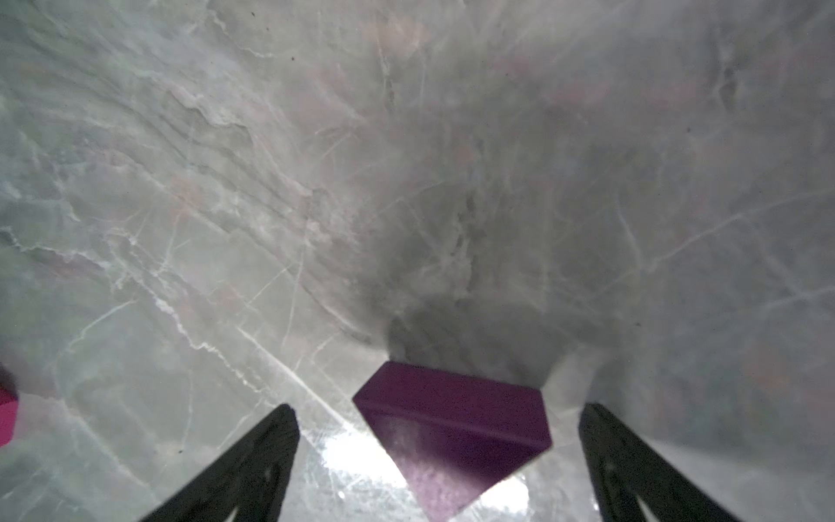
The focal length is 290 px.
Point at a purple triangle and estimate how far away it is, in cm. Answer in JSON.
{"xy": [451, 429], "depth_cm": 8.4}
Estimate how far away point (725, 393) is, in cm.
9.2
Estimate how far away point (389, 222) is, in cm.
11.4
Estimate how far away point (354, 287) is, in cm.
11.8
